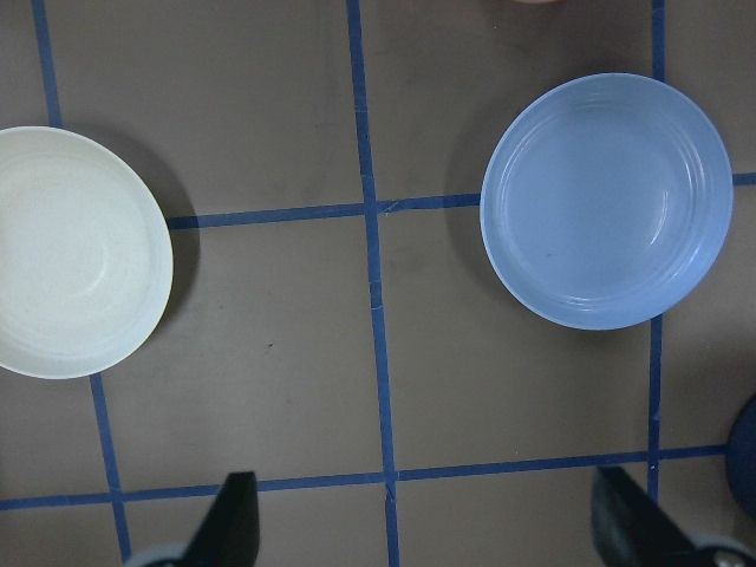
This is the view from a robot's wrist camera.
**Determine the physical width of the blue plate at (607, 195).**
About 19.9 cm.

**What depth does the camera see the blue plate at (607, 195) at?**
About 45.2 cm.

